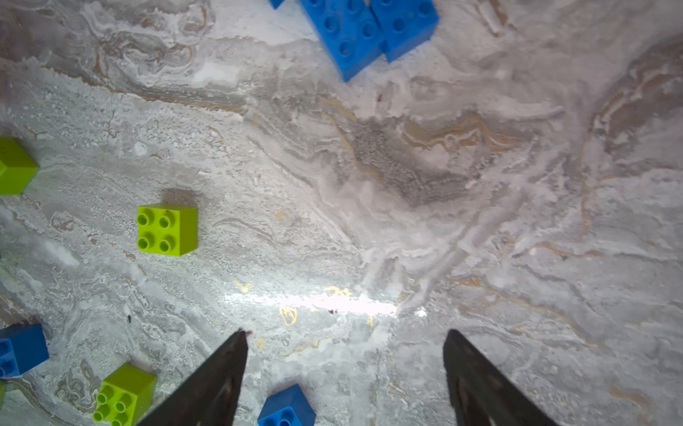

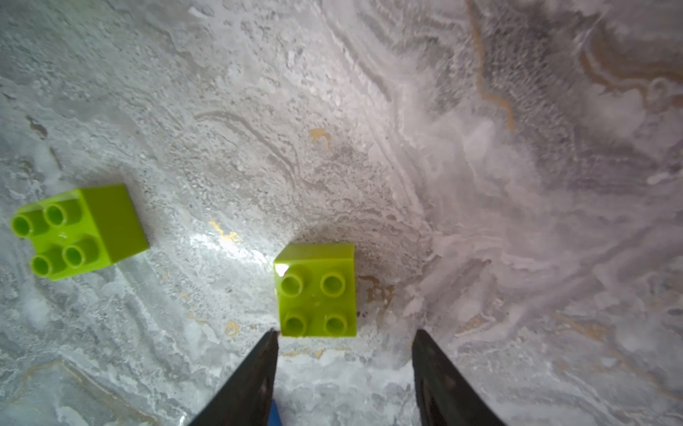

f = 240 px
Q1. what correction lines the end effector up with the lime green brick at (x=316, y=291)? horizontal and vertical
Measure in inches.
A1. left by 0.4 inches, then up by 0.7 inches

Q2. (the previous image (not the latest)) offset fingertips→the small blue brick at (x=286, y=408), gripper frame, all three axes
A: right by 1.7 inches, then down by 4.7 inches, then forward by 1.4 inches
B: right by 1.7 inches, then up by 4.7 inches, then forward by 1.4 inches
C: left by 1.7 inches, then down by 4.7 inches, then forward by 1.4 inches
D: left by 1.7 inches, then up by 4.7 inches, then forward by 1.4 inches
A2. C

